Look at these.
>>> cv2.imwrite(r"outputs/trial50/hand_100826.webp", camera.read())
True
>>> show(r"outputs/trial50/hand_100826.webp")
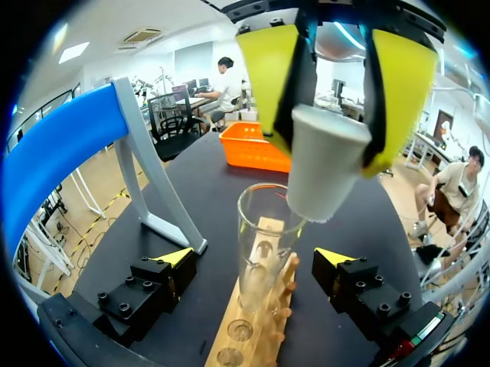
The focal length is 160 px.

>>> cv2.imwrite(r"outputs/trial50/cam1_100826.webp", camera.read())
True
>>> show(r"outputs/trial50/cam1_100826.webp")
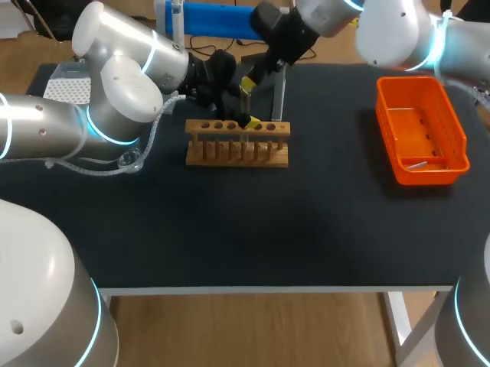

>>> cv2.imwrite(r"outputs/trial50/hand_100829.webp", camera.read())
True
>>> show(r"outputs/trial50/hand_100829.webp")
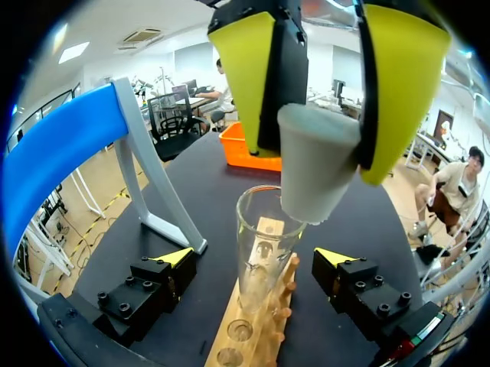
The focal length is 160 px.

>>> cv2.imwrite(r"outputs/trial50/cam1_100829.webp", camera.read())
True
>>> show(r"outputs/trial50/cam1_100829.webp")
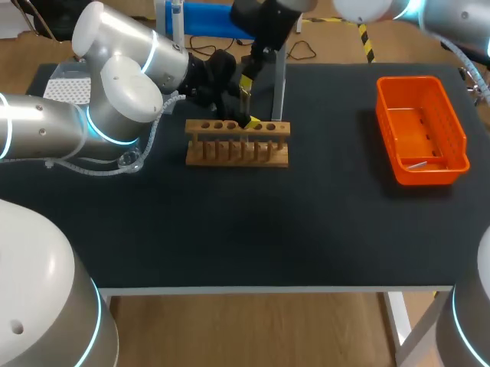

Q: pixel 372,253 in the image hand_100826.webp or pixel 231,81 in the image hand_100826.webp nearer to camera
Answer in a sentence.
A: Looking at pixel 372,253 in the image hand_100826.webp and pixel 231,81 in the image hand_100826.webp, what sits nearer the lens is pixel 372,253 in the image hand_100826.webp.
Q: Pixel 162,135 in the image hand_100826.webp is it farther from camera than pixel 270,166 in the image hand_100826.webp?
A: Yes.
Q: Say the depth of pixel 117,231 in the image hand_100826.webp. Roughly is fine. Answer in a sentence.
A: The range from the camera to pixel 117,231 in the image hand_100826.webp is 254 mm.
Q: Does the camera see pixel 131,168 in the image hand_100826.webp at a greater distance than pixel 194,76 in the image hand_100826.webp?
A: No.
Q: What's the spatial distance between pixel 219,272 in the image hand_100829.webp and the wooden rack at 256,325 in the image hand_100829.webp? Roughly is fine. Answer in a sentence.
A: The segment joining pixel 219,272 in the image hand_100829.webp and the wooden rack at 256,325 in the image hand_100829.webp has a length of 103 mm.
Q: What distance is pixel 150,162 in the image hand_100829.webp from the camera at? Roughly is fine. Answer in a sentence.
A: From the lens, pixel 150,162 in the image hand_100829.webp is about 139 mm away.
